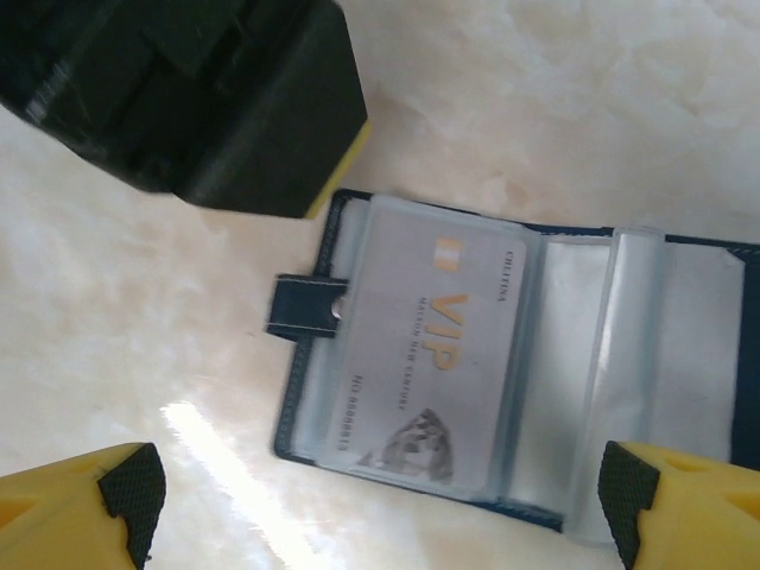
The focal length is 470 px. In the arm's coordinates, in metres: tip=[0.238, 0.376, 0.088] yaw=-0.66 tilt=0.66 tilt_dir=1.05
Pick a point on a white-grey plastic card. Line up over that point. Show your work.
White-grey plastic card: pixel (434, 344)
Spot straight below the gripper: (403, 434)
Offset right in the image ≈ 0.011 m
Offset up in the image ≈ 0.030 m
Image right, in the arm's axes = (cos(yaw), sin(yaw)) = (cos(-0.66), sin(-0.66)) = (0.790, -0.613)
Image up, in the arm's axes = (-sin(yaw), cos(yaw)) = (0.613, 0.790)
Move = offset right · image right + offset up · image up = 0.011 · (0.790, -0.613) + 0.030 · (0.613, 0.790) = (0.027, 0.017) m
Target = tip + move = (0.238, 0.376) + (0.027, 0.017) = (0.265, 0.393) m
Length of the move = √(0.027² + 0.017²) = 0.032 m
Lined up to begin with (within 0.02 m)? 0.032 ≥ 0.02, so no
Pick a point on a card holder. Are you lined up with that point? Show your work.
Card holder: pixel (558, 356)
Spot straight below the gripper: (403, 434)
Offset right in the image ≈ 0.055 m
Offset up in the image ≈ 0.026 m
Image right, in the arm's axes = (cos(yaw), sin(yaw)) = (cos(-0.66), sin(-0.66)) = (0.790, -0.613)
Image up, in the arm's axes = (-sin(yaw), cos(yaw)) = (0.613, 0.790)
Move = offset right · image right + offset up · image up = 0.055 · (0.790, -0.613) + 0.026 · (0.613, 0.790) = (0.059, -0.013) m
Target = tip + move = (0.238, 0.376) + (0.059, -0.013) = (0.297, 0.363) m
Length of the move = √(0.059² + (-0.013)²) = 0.060 m
Lined up (within 0.02 m)? 0.060 ≥ 0.02, so no
